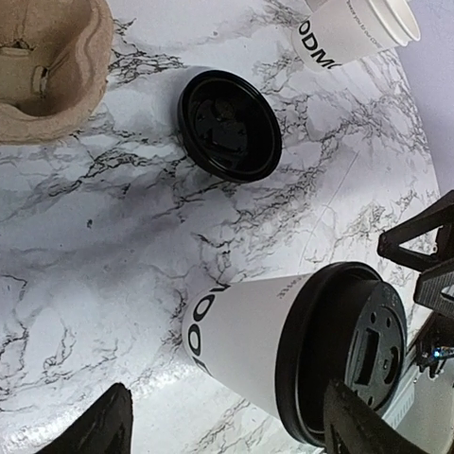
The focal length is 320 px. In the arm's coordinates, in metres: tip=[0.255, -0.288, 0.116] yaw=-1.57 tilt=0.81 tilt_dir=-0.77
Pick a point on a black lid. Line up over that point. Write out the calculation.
Black lid: pixel (228, 123)
Going straight down, the gripper lands at: (121, 339)
Offset right in the picture: about 0.082 m
Offset up in the picture: about 0.157 m
Picture right, in the arm's axes = (cos(yaw), sin(yaw)) = (cos(-1.57), sin(-1.57)) = (0.001, -1.000)
Picture up, in the arm's axes = (-sin(yaw), cos(yaw)) = (1.000, 0.001)
Move = offset right * picture right + offset up * picture up = 0.082 * (0.001, -1.000) + 0.157 * (1.000, 0.001) = (0.157, -0.082) m
Goal = tip + move = (0.255, -0.288) + (0.157, -0.082) = (0.412, -0.370) m
Distance to move = sqrt(0.157^2 + (-0.082)^2) = 0.177 m
Already lined up (within 0.02 m)? 0.177 >= 0.02, so no
